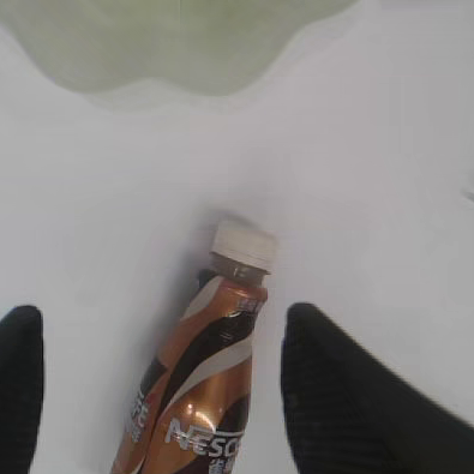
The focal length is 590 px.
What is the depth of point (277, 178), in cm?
32.7
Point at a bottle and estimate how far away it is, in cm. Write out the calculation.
Pixel: (184, 427)
Edges: (156, 356), (249, 383)
Span in the image = sqrt((249 - 156)^2 + (383 - 356)^2) = 97 px
True span: about 4.8 cm
Distance = focal length * true span / span in the image = 590 * 4.8 / 97 = 29.2 cm
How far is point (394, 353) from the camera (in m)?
0.336
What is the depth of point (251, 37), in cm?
32.0
